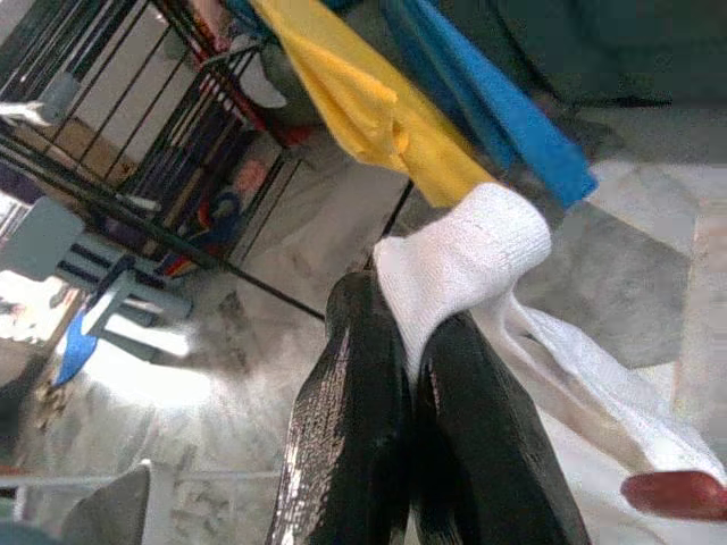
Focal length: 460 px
Query: Quick sanity check: the surface at 267,387 more than 19 inches out from the camera? True or false?
Result: True.
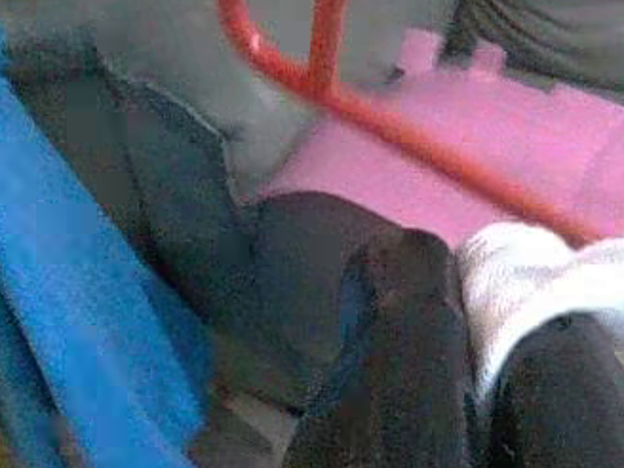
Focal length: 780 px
Query: Quick sanity check: the surface at 259,425 more than 80 inches out from the camera? True or false?
Result: False.
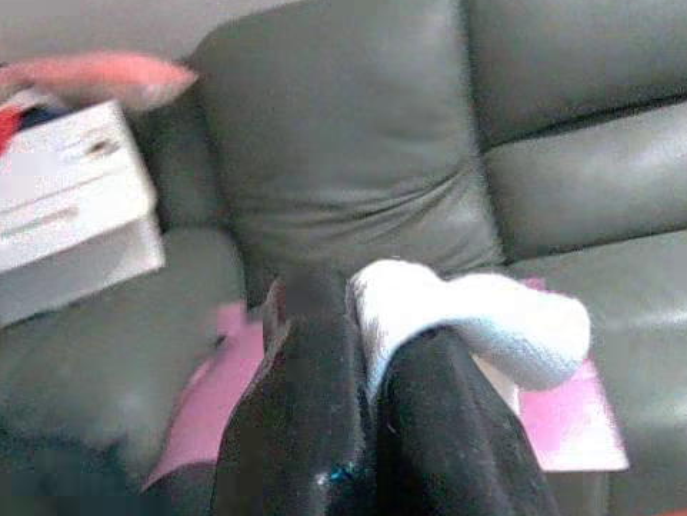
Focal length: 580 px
Query: Quick sanity check: the surface at 23,159 more than 80 inches out from the camera? True or false?
Result: False.
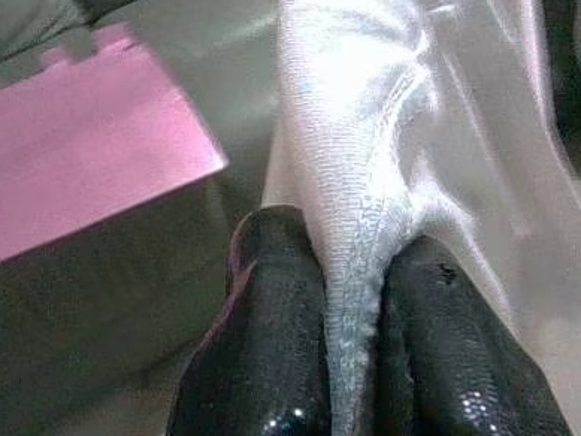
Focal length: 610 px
Query: Quick sanity check: the surface at 502,329 more than 1.3 inches out from the camera? True or false?
Result: True.
